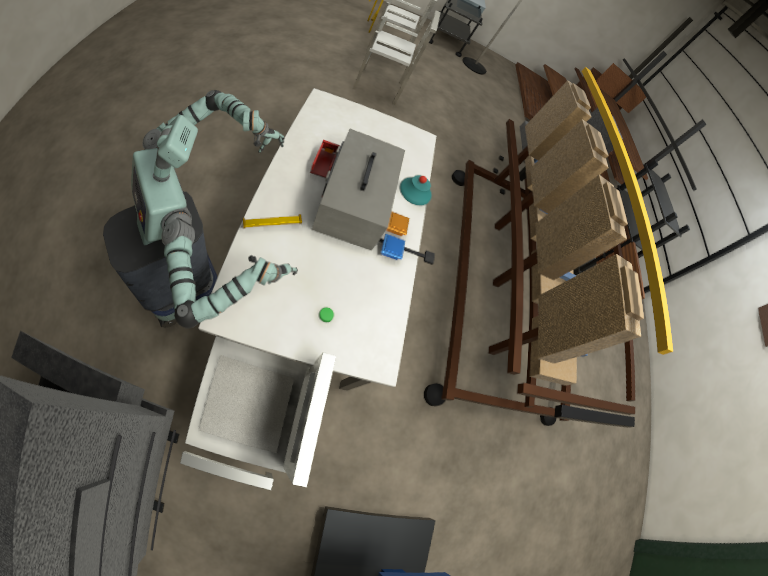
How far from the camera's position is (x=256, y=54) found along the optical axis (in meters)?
2.973

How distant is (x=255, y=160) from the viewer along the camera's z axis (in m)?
2.517

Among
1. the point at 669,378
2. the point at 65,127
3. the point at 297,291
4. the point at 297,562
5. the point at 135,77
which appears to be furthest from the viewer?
the point at 669,378

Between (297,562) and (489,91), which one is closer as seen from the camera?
(297,562)

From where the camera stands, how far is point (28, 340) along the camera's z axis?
2.854 feet

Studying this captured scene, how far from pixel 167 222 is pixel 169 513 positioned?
5.470 ft

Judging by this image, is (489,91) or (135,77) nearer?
(135,77)

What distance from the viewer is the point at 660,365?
324.6cm

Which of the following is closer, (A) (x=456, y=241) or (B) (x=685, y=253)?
(A) (x=456, y=241)

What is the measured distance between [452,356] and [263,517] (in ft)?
5.112

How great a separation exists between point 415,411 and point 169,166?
1.998 m

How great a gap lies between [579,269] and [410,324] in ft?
6.020

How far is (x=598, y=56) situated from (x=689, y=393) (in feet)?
17.426

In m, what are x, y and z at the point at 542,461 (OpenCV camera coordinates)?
(1.291, 1.413, 2.441)

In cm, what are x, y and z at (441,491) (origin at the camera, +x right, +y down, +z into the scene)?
(39.0, 137.9, 210.2)

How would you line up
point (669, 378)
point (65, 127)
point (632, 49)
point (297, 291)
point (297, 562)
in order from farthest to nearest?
point (632, 49) > point (669, 378) > point (65, 127) > point (297, 562) > point (297, 291)

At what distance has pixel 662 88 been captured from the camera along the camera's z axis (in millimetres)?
3775

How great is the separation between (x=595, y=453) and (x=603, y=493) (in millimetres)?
453

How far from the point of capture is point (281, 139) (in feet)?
4.260

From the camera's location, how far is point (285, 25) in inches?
130.73

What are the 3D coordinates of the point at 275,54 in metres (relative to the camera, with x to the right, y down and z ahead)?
(-1.150, -2.475, 3.058)

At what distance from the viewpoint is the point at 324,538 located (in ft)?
5.377

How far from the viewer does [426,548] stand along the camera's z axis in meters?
1.790
